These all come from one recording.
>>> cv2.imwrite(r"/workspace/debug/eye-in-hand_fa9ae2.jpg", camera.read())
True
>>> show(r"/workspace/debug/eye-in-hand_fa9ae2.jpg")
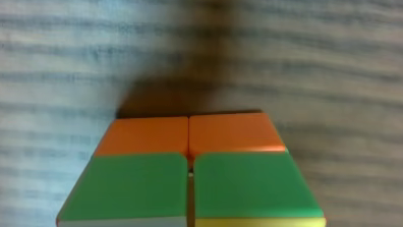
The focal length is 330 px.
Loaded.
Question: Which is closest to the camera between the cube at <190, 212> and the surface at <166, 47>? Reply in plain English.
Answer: The cube at <190, 212> is closest.

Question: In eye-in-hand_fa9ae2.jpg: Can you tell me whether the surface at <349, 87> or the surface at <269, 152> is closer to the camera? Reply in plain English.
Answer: Should be the surface at <269, 152>.

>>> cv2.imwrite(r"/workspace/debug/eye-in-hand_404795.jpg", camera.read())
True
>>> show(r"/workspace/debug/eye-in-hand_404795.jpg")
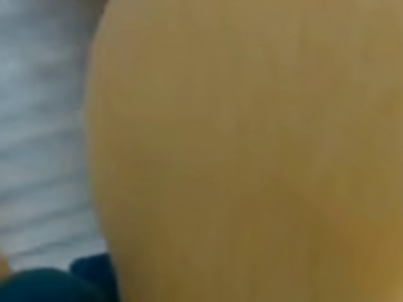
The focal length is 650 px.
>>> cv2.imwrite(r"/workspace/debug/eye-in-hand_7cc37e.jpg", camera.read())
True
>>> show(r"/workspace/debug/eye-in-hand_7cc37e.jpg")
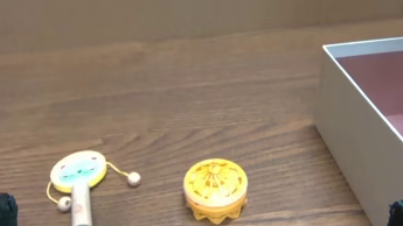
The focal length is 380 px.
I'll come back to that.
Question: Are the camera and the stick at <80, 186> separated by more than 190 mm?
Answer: Yes

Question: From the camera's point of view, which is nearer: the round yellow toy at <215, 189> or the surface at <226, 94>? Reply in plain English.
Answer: The round yellow toy at <215, 189>, I think.

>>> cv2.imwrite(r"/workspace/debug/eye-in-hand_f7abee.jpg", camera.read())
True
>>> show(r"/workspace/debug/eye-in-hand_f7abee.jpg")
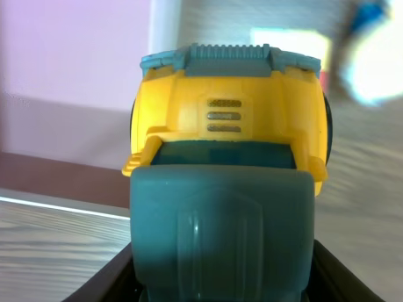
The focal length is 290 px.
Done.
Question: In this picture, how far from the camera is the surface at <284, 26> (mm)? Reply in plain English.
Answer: Roughly 248 mm from the viewpoint.

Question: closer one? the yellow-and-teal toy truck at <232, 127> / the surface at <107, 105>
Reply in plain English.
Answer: The closer one is the yellow-and-teal toy truck at <232, 127>.

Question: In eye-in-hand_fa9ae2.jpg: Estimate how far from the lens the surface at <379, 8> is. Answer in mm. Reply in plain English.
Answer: The camera is 98 mm from the surface at <379, 8>.

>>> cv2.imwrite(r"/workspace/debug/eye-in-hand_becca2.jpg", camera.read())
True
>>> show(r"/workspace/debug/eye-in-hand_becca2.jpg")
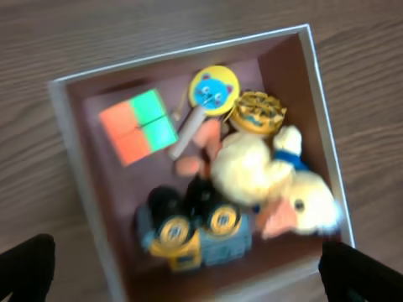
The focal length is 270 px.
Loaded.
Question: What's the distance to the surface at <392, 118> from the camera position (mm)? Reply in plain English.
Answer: Approximately 338 mm.

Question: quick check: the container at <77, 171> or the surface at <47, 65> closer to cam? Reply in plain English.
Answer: That would be the container at <77, 171>.

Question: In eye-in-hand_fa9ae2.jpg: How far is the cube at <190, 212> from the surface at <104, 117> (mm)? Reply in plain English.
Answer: Roughly 53 mm.

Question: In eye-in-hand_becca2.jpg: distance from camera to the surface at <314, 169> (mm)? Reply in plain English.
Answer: Its depth is about 244 mm.

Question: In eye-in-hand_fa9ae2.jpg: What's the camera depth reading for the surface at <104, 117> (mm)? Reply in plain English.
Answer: About 106 mm.

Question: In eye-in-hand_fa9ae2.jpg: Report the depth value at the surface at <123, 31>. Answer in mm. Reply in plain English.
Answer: The camera is 96 mm from the surface at <123, 31>.

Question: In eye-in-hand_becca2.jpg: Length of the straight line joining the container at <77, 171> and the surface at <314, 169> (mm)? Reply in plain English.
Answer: Straight line: 194 mm.

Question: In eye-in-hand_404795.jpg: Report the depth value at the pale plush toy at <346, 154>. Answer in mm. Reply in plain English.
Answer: It's roughly 69 mm from the lens.

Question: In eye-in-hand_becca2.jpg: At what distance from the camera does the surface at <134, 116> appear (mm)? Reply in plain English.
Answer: Somewhere near 224 mm.

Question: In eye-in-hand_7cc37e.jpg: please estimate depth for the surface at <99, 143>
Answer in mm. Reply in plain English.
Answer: Looks like 399 mm.

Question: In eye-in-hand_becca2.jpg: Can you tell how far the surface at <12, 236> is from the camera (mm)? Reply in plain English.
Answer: Estimated at 255 mm.

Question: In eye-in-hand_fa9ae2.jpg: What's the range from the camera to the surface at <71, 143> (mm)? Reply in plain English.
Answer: The depth is 109 mm.

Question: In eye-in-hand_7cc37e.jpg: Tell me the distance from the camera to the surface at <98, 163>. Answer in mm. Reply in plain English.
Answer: Estimated at 356 mm.

